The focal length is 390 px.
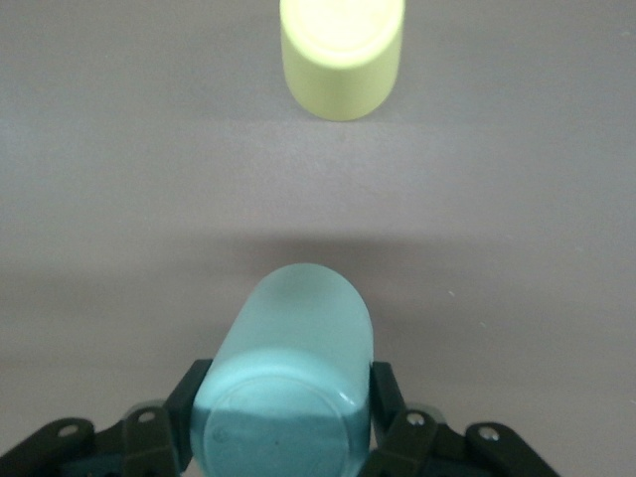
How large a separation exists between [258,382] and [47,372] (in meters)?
0.266

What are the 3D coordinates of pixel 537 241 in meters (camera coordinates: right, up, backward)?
(0.148, -0.001, -0.261)

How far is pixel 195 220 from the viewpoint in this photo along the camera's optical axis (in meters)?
0.270

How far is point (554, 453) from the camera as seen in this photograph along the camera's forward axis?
0.279 m

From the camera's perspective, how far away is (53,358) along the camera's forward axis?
0.288 metres

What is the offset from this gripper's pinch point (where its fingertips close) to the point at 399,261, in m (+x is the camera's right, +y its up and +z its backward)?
(0.066, 0.045, -0.103)

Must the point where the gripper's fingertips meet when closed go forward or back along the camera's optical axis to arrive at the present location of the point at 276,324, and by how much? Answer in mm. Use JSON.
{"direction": "back", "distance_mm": 31}

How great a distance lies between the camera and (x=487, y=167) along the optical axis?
0.257m

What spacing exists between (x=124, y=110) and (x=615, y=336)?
0.376 metres

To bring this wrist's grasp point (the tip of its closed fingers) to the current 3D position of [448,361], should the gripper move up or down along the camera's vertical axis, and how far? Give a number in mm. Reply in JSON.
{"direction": "down", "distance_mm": 27}

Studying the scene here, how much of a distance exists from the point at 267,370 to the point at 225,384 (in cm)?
1.3

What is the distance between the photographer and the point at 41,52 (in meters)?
0.261

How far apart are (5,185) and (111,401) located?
17.7 cm

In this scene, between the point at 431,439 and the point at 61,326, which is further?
the point at 61,326

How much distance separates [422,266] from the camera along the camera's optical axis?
267 mm

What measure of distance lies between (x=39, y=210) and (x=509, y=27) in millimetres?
346

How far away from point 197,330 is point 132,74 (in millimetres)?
184

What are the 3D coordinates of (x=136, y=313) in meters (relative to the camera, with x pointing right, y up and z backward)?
(-0.135, -0.054, -0.280)

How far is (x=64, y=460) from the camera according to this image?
96 millimetres

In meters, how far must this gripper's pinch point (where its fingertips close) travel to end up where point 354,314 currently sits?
0.038

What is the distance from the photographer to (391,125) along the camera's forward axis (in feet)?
0.842

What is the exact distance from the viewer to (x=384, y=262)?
10.54 inches

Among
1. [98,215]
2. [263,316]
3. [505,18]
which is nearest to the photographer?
[263,316]

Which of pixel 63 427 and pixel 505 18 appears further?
pixel 505 18

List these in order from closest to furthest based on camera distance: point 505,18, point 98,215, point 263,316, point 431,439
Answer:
point 431,439 → point 263,316 → point 505,18 → point 98,215

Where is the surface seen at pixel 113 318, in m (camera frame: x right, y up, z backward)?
(-0.152, -0.058, -0.282)

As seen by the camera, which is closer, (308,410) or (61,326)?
(308,410)
